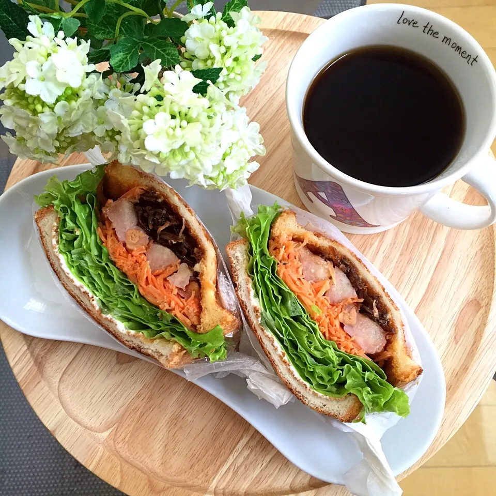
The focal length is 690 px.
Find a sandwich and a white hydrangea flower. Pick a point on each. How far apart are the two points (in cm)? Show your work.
Sandwich: pixel (321, 317), depth ≈ 34.1 cm
White hydrangea flower: pixel (184, 132), depth ≈ 27.1 cm
Gap in the image plane ≈ 10.1 cm
Depth gap = 34.1 − 27.1 = 7.0 cm
Total distance = √(gap in the image plane² + depth gap²) = √(10.1² + 7.0²) = 12.3 cm
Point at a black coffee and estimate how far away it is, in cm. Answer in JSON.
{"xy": [385, 115], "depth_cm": 32.7}
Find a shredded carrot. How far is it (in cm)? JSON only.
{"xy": [150, 279], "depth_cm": 34.8}
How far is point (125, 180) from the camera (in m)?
0.36
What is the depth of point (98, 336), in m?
0.37
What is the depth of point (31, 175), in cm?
38.8
